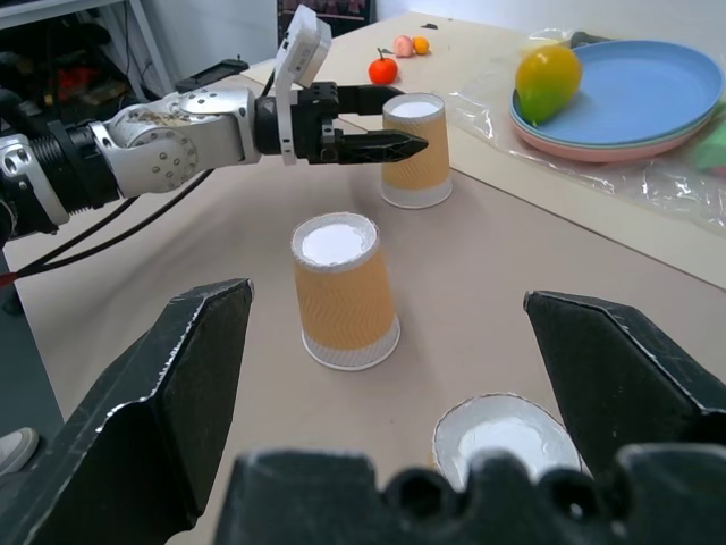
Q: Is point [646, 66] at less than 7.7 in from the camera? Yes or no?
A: no
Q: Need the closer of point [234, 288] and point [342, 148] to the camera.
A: point [234, 288]
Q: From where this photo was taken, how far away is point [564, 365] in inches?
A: 3.5 in
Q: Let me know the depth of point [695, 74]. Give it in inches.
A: 17.5 in
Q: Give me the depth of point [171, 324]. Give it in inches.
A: 2.8 in
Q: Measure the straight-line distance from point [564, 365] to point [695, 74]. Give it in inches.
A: 20.1 in
